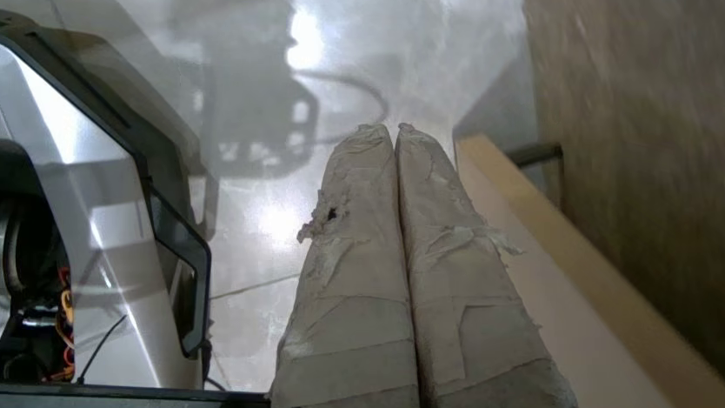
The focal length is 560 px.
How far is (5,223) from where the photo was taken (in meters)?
0.56

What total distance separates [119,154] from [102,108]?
0.05m

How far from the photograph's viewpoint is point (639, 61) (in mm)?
537

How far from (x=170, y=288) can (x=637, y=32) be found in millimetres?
546

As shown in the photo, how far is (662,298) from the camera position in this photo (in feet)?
1.87

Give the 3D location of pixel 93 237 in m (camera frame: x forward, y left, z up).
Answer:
(0.524, 0.254, -0.031)

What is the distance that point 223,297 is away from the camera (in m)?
0.83

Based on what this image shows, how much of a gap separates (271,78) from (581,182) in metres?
0.40

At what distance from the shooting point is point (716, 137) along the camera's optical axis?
456mm

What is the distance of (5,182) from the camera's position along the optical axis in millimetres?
518

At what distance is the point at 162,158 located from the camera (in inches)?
24.55

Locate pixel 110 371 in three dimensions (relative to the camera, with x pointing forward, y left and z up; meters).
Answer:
(0.571, 0.257, -0.171)

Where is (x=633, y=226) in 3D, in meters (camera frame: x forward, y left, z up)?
(0.601, -0.284, -0.024)

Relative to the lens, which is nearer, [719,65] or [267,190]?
[719,65]

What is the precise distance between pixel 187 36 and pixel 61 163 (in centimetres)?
24.6

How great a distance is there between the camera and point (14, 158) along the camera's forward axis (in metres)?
0.48

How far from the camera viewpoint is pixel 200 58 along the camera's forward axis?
0.68 m

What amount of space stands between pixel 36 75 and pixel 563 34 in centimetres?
56.0

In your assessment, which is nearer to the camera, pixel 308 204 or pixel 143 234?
pixel 143 234

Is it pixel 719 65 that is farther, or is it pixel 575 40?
pixel 575 40

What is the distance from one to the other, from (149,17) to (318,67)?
20.9 centimetres
